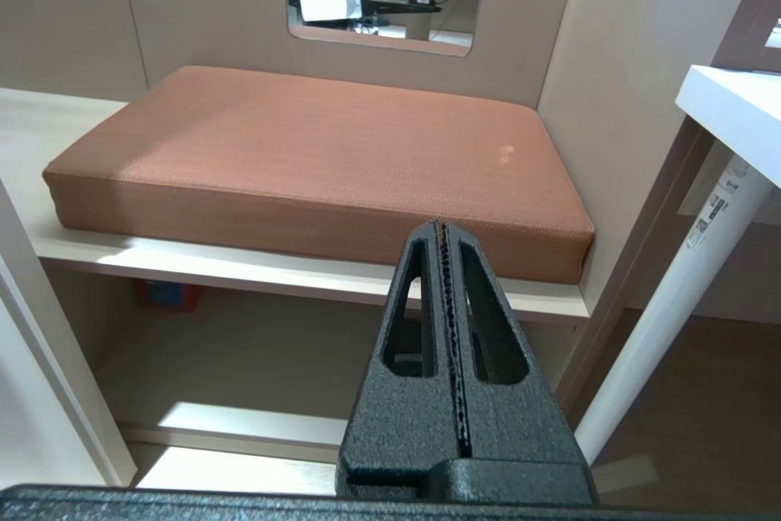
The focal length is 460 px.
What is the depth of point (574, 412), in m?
0.665
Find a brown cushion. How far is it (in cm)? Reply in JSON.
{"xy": [319, 145], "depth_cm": 63.6}
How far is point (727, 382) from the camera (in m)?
0.992
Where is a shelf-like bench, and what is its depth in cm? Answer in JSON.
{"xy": [277, 272], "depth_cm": 56.6}
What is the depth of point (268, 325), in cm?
92.0
